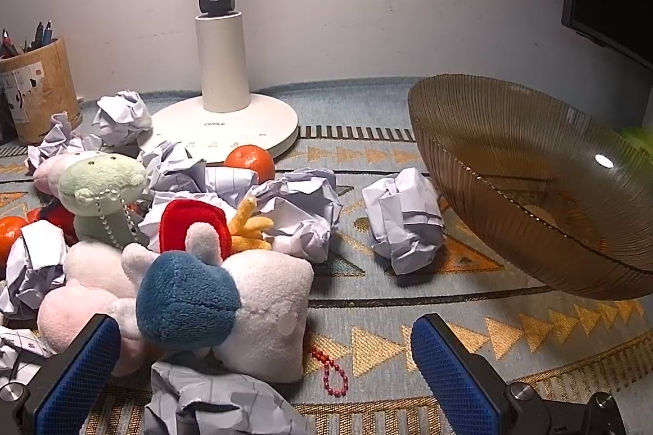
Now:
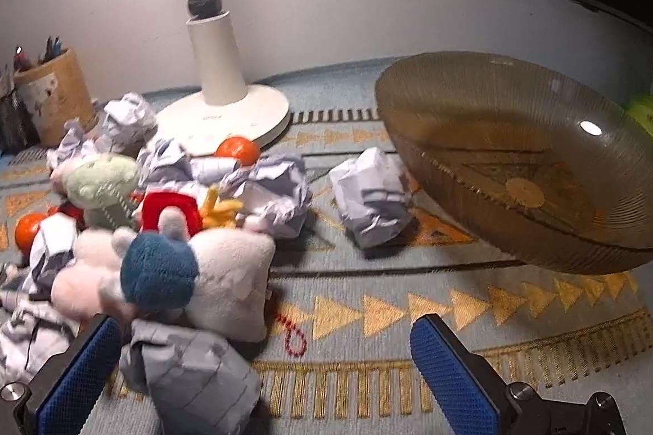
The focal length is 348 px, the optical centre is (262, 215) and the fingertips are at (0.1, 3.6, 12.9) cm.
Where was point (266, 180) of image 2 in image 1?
[300, 195]
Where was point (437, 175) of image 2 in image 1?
[485, 195]
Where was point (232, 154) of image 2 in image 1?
[245, 164]
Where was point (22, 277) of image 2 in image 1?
out of view
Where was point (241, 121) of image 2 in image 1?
[248, 130]
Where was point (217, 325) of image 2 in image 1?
[258, 367]
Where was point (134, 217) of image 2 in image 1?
[139, 230]
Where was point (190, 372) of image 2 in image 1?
out of view
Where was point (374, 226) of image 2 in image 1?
[412, 252]
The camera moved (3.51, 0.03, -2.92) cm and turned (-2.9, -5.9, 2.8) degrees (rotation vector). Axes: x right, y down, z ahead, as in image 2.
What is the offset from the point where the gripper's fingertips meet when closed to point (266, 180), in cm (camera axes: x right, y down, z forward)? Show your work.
Match in image 1: (300, 195)
Lens distortion: small
Without the rotation = (300, 195) rotated by (2.9, 5.9, -2.8) degrees = (336, 174)
Parallax in x = 336 - 266 = 70 px
Pixels from centre = 336 - 262 = 74 px
Depth = (focal length * move right - pixels from centre * move ahead) / parallax = (348 * 3.51 - 74 * (-2.92)) / 70 = (1221.48 - (-216.08)) / 70 = 1437.56 / 70 = 20.5 cm
Right of the camera = (x - centre x) * depth / focal length = (266 - 262) * 20.5 / 348 = 0.2 cm
Down from the camera = (y - centre y) * depth / focal length = (180 - 215) * 20.5 / 348 = -2.1 cm
Offset = (right, down, depth) - fingertips = (0.2, -2.1, 20.5) - (0.1, 3.6, 12.9) = (0.1, -5.7, 7.6) cm
Is that point where the fingertips would close? no
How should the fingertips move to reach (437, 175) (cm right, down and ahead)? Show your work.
Match in image 1: (485, 195)
Lens distortion: too large to triangulate
Estimated depth ≈ 15.7 cm
Right of the camera ≈ 8.7 cm
Down from the camera ≈ -2.0 cm
Offset = (right, down, depth) - fingertips = (8.7, -2.0, 15.7) - (0.1, 3.6, 12.9) = (8.6, -5.6, 2.8) cm
Is that point where the fingertips would close? no
